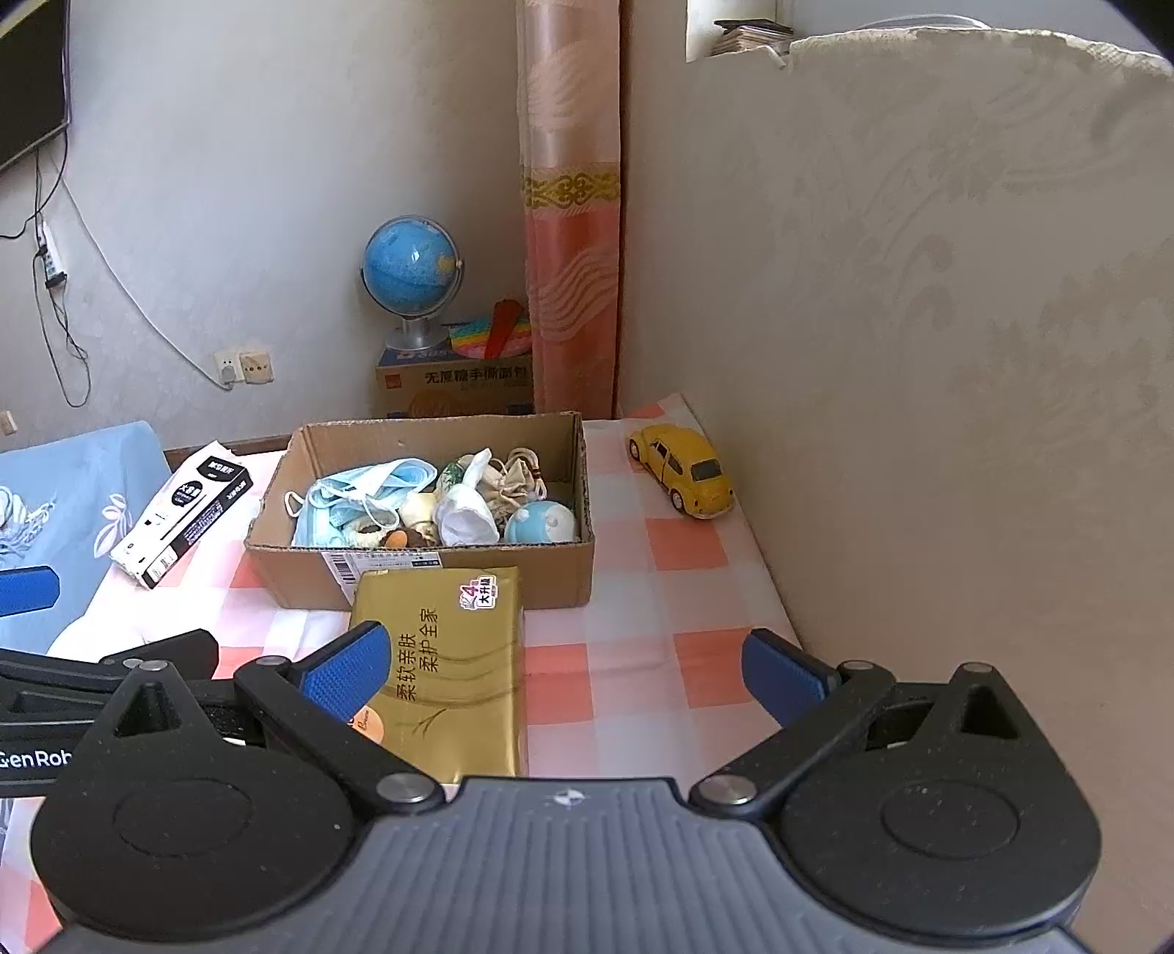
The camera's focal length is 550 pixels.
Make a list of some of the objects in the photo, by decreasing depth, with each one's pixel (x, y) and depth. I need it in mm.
- cardboard box: [439, 381]; 1069 mm
- blue globe: [411, 266]; 952 mm
- pink curtain: [569, 50]; 567 mm
- yellow toy car: [683, 461]; 421 mm
- blue face mask: [347, 508]; 363 mm
- light blue ball: [541, 522]; 335 mm
- cardboard box: [559, 576]; 334 mm
- cardboard box: [450, 705]; 238 mm

